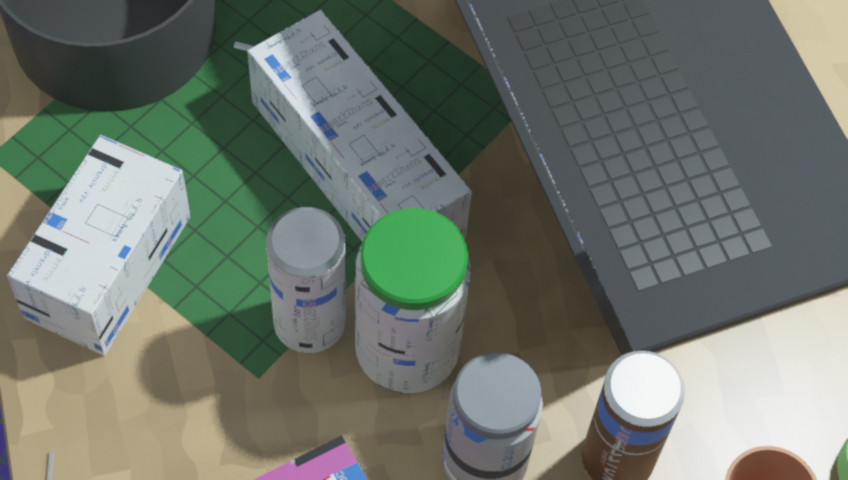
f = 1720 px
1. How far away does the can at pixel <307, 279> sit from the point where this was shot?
about 3.8 feet
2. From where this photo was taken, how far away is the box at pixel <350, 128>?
about 4.2 feet
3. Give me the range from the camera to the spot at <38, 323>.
about 4.2 feet
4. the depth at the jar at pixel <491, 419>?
about 3.6 feet
